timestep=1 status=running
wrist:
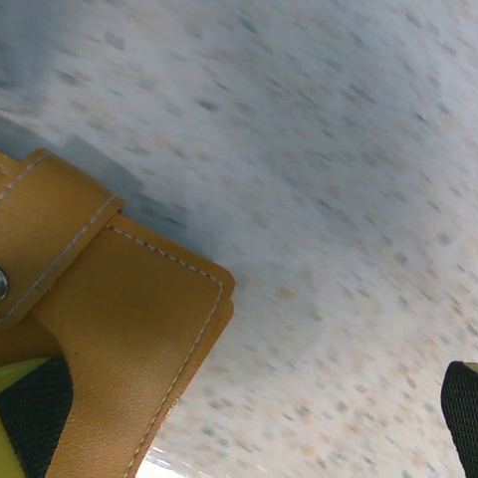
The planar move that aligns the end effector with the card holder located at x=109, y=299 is 3 cm left and 2 cm up.
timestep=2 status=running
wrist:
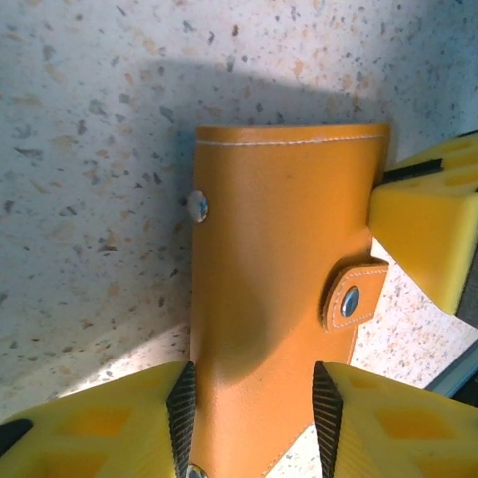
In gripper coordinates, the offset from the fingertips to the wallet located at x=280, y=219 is 1 cm right, 4 cm up and 1 cm forward.
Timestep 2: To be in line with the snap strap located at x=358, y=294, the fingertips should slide 3 cm right.
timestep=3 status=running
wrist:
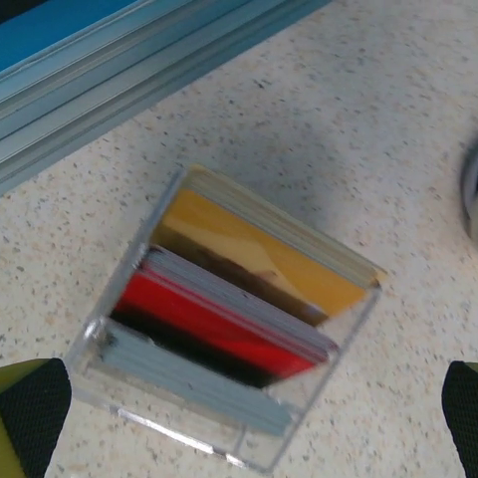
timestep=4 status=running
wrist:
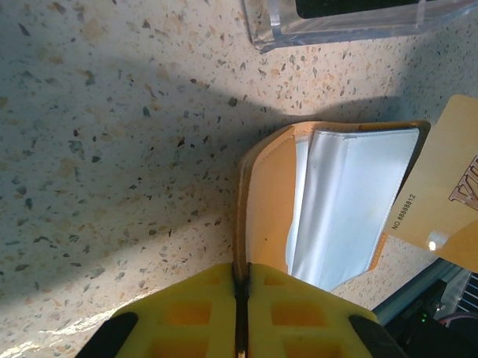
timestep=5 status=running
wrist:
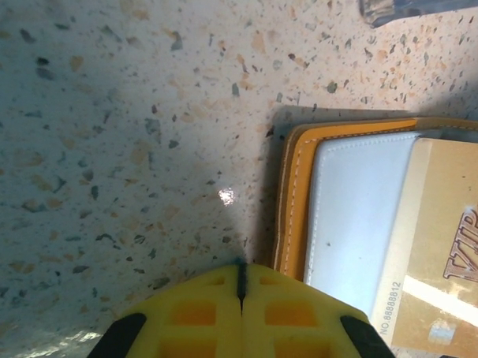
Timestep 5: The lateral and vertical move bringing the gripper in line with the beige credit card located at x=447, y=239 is 7 cm right and 0 cm up.
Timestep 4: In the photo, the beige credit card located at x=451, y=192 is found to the right of the gripper.
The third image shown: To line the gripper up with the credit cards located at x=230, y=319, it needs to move 1 cm left.
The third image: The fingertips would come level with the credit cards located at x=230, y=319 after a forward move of 5 cm.
